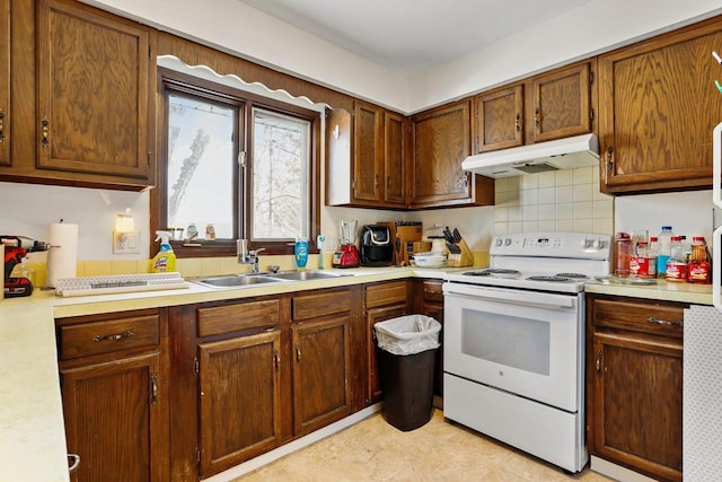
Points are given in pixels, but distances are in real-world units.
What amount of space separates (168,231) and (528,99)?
7.37 feet

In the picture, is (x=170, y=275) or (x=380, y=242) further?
(x=380, y=242)

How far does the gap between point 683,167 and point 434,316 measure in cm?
150

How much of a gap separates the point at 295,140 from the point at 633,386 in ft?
8.00

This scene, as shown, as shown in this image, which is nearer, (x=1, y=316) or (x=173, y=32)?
(x=1, y=316)

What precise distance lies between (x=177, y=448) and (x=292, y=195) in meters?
1.71

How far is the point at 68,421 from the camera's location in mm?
1374

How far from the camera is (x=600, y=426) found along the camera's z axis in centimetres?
186

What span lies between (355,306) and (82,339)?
133cm

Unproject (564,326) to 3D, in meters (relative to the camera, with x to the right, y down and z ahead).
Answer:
(0.97, 0.41, 1.89)

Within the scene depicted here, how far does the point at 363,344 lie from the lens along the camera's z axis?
2369 millimetres

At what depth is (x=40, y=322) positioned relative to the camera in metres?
1.15

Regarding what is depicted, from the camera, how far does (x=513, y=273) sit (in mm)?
2416

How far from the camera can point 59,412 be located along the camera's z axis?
563 mm

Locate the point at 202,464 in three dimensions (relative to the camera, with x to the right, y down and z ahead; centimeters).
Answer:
(-68, 96, 170)

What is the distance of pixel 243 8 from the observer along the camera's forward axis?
2.10 meters

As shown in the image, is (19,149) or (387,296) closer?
(19,149)

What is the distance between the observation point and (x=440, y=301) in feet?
8.25

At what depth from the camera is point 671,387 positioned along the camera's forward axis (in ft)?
5.44

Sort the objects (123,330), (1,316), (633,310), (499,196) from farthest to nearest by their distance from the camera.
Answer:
(499,196) → (633,310) → (123,330) → (1,316)

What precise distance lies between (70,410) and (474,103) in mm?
2692

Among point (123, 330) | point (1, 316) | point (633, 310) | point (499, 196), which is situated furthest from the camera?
point (499, 196)

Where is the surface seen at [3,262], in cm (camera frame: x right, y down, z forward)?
(-136, 8, 150)
